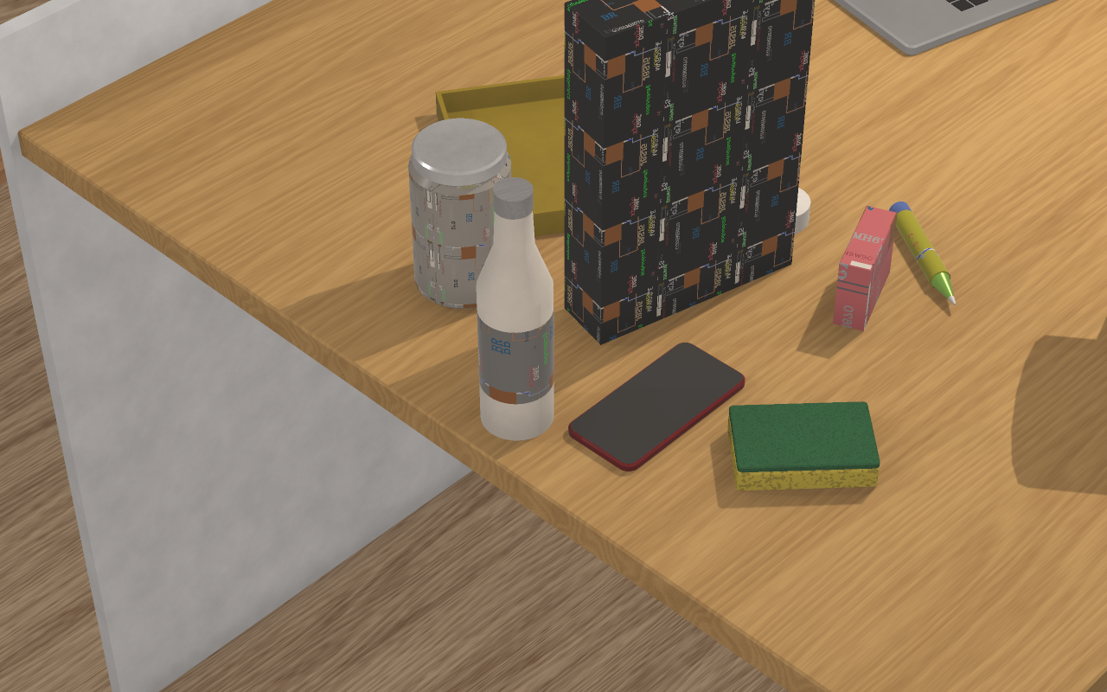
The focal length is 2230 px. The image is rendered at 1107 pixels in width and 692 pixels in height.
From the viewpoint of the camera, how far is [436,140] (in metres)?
1.85

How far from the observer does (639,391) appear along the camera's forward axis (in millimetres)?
1827

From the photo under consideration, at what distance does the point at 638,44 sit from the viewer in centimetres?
170.1

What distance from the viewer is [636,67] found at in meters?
1.71

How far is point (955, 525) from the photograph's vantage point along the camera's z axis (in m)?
1.72

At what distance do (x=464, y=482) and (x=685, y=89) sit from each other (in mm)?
1290

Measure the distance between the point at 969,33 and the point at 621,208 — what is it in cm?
60.1

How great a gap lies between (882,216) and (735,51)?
0.756 feet

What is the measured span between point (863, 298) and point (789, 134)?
0.15 metres

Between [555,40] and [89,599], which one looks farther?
[89,599]

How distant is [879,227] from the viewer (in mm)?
1892

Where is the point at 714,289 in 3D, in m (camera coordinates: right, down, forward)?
(0.139, -0.049, 1.922)

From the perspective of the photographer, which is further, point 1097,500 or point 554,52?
point 554,52

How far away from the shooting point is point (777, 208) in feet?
6.25

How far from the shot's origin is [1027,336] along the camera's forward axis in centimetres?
188.9

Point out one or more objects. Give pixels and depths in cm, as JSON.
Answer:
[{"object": "marker", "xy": [923, 250], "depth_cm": 194.8}, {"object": "box", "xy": [678, 152], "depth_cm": 179.6}]

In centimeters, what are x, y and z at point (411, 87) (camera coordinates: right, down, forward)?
(-13.8, -25.1, 216.7)

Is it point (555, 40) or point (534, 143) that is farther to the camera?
point (555, 40)
